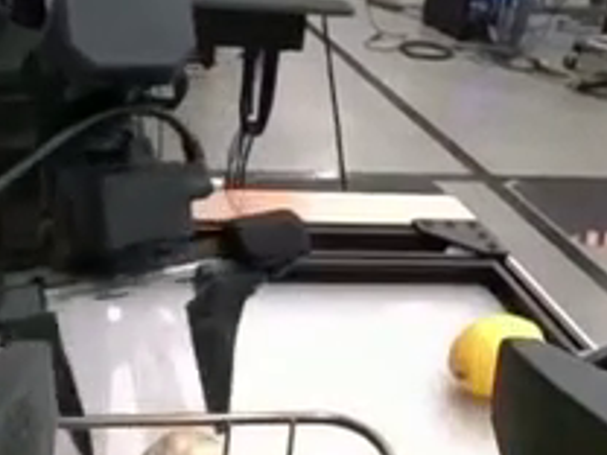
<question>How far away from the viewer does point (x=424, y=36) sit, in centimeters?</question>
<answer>520 centimeters.</answer>
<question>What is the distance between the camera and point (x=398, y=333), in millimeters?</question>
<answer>I'd estimate 685 millimeters.</answer>
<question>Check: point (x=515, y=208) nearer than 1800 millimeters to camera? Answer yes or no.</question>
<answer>no</answer>
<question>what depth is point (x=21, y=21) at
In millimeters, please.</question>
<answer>452 millimeters.</answer>
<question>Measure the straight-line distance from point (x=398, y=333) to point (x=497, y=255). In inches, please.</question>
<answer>~6 inches</answer>
